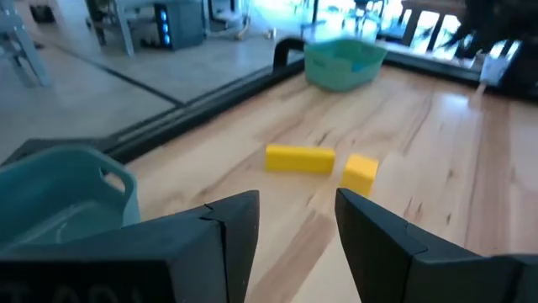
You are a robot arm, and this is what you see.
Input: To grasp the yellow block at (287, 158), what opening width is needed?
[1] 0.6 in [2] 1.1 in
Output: 2
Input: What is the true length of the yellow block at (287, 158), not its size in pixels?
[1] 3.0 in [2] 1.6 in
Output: 1
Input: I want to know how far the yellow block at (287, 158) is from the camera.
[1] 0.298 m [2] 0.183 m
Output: 1
